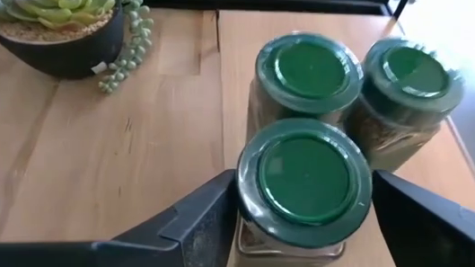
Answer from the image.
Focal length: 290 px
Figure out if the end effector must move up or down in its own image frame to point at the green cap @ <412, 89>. up
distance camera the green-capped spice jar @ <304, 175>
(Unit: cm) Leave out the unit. 9.2
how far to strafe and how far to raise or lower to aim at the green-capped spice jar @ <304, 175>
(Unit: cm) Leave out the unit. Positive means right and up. -0.2, +1.0
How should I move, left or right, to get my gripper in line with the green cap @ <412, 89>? right
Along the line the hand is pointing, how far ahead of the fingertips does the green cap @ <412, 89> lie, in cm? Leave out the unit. 2.3
